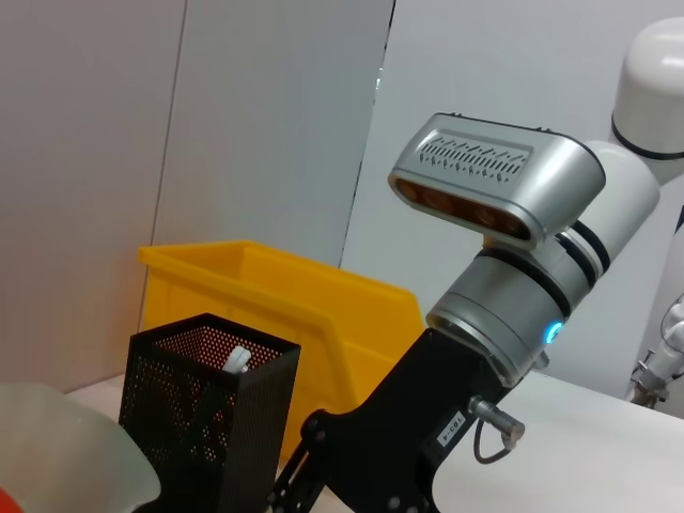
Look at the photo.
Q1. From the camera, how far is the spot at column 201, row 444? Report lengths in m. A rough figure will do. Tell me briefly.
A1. The spot at column 201, row 444 sits about 0.34 m away.

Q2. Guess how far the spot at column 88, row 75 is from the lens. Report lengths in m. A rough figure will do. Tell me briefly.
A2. 0.45 m or so.

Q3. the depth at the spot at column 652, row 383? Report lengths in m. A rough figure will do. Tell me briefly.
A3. Somewhere near 1.90 m.

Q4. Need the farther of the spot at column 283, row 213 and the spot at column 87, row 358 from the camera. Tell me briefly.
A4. Farther: the spot at column 283, row 213

